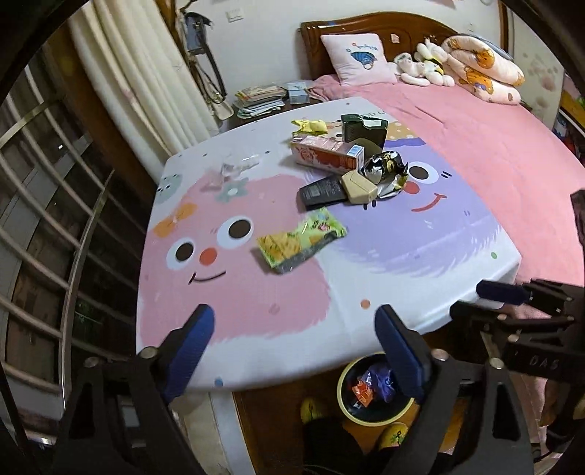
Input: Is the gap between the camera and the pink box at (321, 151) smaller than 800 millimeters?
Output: Yes
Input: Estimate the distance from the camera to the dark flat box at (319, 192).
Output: Close to 356 millimeters.
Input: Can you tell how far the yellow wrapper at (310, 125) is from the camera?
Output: 448 millimeters from the camera.
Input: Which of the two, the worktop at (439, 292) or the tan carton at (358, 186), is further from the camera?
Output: I think the tan carton.
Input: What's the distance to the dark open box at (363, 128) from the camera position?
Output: 336 millimeters or so.
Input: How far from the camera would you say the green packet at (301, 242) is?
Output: 308 millimeters from the camera.
